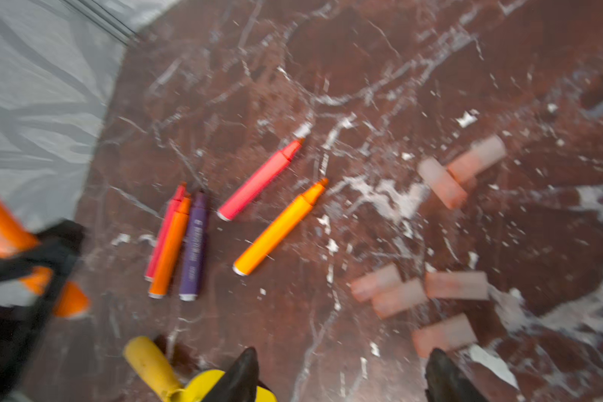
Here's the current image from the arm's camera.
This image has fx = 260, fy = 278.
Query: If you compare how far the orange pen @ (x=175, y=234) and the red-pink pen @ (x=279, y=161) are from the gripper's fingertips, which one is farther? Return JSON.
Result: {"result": "orange pen"}
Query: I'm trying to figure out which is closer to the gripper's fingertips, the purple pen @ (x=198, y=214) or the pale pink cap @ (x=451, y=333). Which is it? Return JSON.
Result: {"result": "pale pink cap"}
